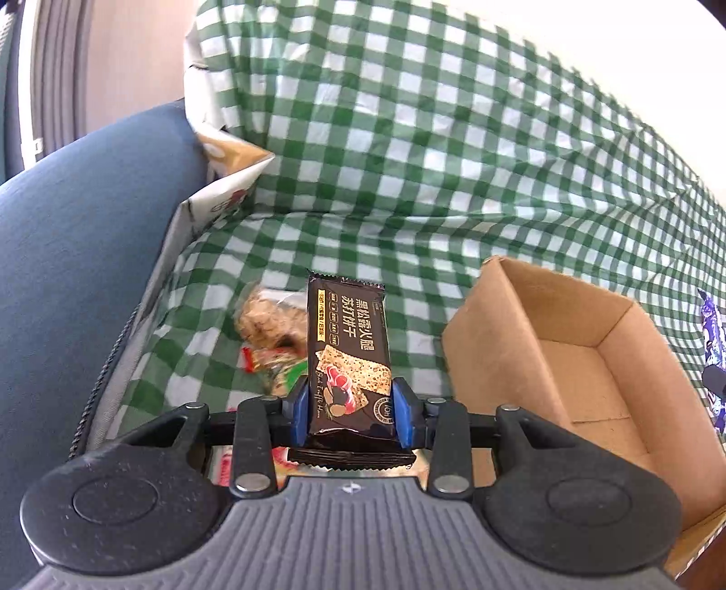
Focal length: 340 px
> Could you tell me how far apart the spot at 408,128 and the spot at 377,256 really are (centimetres)?
20.2 centimetres
> Range to the spot at 360,343 (centimetres)?
15.5 centimetres
> Which has the lower depth value, the spot at 408,128 or the spot at 128,368?
the spot at 128,368
> How far is the spot at 413,547 from me, looking through this camera (centimetres)?
4.4 centimetres
> Say which is more distant from the camera: the spot at 611,417 or the spot at 377,256.
the spot at 377,256
> depth of the spot at 453,325
Give it in centimetres.
38.3 centimetres
> I'm wondering how far the spot at 360,343 is from the spot at 453,325. Give it in centimetres.
25.4 centimetres
